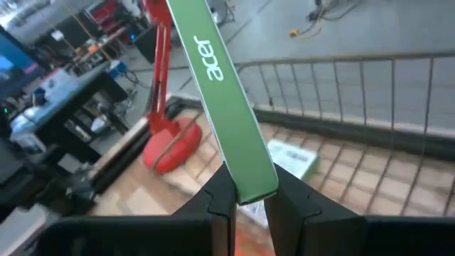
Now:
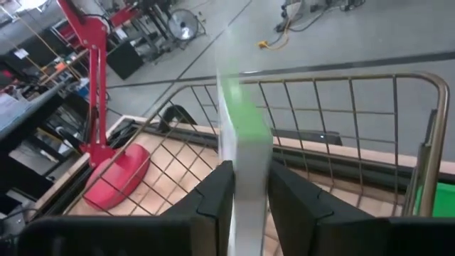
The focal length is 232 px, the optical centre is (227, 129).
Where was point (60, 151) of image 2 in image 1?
[93, 128]
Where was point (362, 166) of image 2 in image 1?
[426, 138]
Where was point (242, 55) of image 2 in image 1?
[271, 43]
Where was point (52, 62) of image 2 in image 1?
[84, 44]
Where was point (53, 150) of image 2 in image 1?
[86, 127]
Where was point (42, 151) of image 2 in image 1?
[77, 127]
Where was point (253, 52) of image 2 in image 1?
[283, 40]
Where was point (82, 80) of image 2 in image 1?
[112, 62]
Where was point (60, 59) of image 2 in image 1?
[92, 41]
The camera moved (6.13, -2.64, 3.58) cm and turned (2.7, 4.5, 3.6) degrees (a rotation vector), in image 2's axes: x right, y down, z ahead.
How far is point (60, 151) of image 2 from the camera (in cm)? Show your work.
Match in image 1: (93, 128)
Lens distortion: small
With the camera's turn undone = (93, 128) rotated by (-2.7, -4.5, -3.6) degrees = (68, 149)
Parallax in x = 68 - 60 = 8 px, too small to triangulate
Estimated depth ≈ 281.8 cm
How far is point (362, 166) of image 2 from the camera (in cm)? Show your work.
Match in image 1: (426, 138)
Lens distortion: small
With the camera's turn undone = (426, 138) rotated by (-2.7, -4.5, -3.6) degrees = (397, 137)
Parallax in x = 397 - 362 = 35 px
Pixels from centre = 397 - 227 = 170 px
Depth = (focal length × move right - pixels from centre × move ahead) / parallax = (232 × 6.13 - 170 × 3.58) / 35 = (1422.16 - 608.6) / 35 = 813.56 / 35 = 23.2 cm
